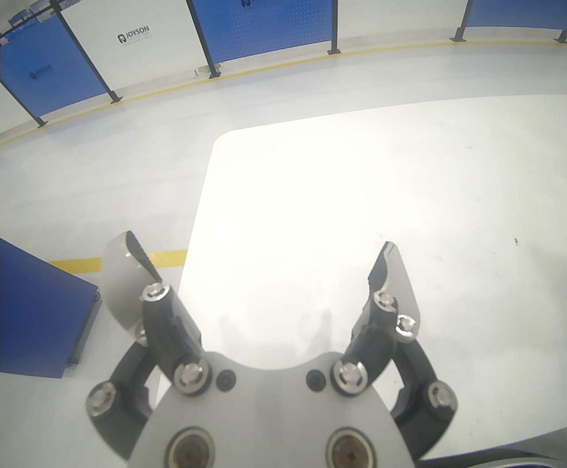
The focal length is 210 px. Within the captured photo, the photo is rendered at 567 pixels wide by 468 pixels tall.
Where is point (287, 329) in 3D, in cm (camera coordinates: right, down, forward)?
(1.5, 11.7, 25.8)

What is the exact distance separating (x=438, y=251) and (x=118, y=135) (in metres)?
2.971

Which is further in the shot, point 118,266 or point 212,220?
point 212,220

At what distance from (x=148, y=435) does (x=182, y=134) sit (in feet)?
7.765

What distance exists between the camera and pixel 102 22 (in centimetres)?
215.4

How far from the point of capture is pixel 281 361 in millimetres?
240

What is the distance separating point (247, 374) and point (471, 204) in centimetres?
40.6

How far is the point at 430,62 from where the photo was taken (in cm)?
202.8

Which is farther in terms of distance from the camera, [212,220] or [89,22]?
[89,22]

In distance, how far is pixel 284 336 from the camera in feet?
0.834

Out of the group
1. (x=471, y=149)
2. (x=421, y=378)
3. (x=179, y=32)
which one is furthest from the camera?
(x=179, y=32)

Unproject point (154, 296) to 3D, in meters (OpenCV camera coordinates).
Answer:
(-0.048, 0.025, 0.084)

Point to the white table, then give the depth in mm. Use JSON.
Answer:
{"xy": [355, 177], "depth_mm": 382}

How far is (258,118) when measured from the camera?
1933 mm

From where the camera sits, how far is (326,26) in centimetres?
230.0

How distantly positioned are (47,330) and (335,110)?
2396 millimetres

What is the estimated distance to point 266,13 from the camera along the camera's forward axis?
220.1cm

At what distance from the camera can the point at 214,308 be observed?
28.7 centimetres
